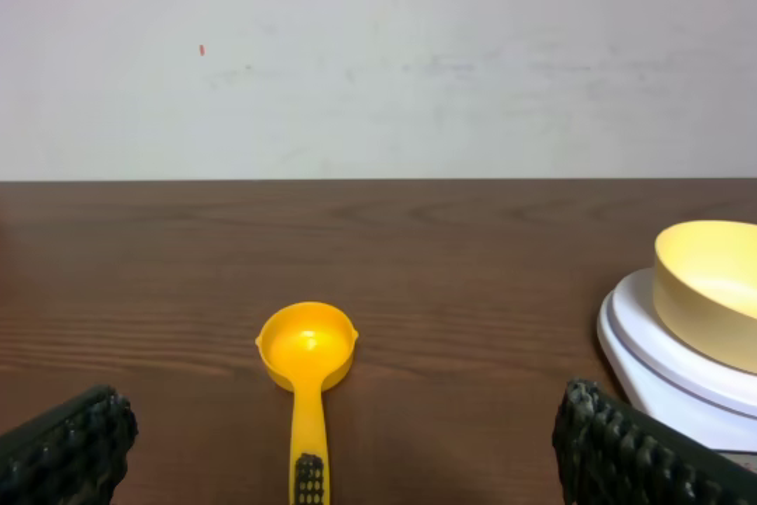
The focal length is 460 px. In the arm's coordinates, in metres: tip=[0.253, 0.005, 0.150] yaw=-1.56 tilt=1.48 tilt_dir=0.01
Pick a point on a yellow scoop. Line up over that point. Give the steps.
Yellow scoop: at (307, 335)
Where the gripper would land: below the picture
Error right in the picture ≈ -0.031 m
Error up in the picture ≈ 0.190 m
Picture right, in the arm's axes = (cos(yaw), sin(yaw)) = (cos(-1.56), sin(-1.56)) = (0.011, -1.000)
Picture up, in the arm's axes = (-sin(yaw), cos(yaw)) = (1.000, 0.011)
Move = error right × picture right + error up × picture up = -0.031 × (0.011, -1.000) + 0.190 × (1.000, 0.011) = (0.190, 0.033) m
Target = tip + move = (0.253, 0.005) + (0.190, 0.033) = (0.443, 0.038) m
Length of the move = √(0.190² + 0.033²) = 0.193 m
Lined up before moving (within 0.02 m)? 0.193 ≥ 0.02, so no
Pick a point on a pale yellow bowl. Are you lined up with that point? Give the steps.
Pale yellow bowl: at (703, 310)
Where the gripper would land: below the picture
Error right in the picture ≈ 0.204 m
Error up in the picture ≈ 0.141 m
Picture right, in the arm's axes = (cos(yaw), sin(yaw)) = (cos(-1.56), sin(-1.56)) = (0.011, -1.000)
Picture up, in the arm's axes = (-sin(yaw), cos(yaw)) = (1.000, 0.011)
Move = error right × picture right + error up × picture up = 0.204 × (0.011, -1.000) + 0.141 × (1.000, 0.011) = (0.143, -0.202) m
Target = tip + move = (0.253, 0.005) + (0.143, -0.202) = (0.396, -0.197) m
Length of the move = √(0.143² + (-0.202)²) = 0.247 m
Lined up (within 0.02 m)? 0.247 ≥ 0.02, so no
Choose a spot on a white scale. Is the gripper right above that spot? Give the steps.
White scale: at (725, 406)
Where the gripper would land: below the picture
Error right in the picture ≈ 0.210 m
Error up in the picture ≈ 0.107 m
Picture right, in the arm's axes = (cos(yaw), sin(yaw)) = (cos(-1.56), sin(-1.56)) = (0.011, -1.000)
Picture up, in the arm's axes = (-sin(yaw), cos(yaw)) = (1.000, 0.011)
Move = error right × picture right + error up × picture up = 0.210 × (0.011, -1.000) + 0.107 × (1.000, 0.011) = (0.109, -0.209) m
Target = tip + move = (0.253, 0.005) + (0.109, -0.209) = (0.362, -0.204) m
Length of the move = √(0.109² + (-0.209)²) = 0.236 m
Lined up (within 0.02 m)? 0.236 ≥ 0.02, so no
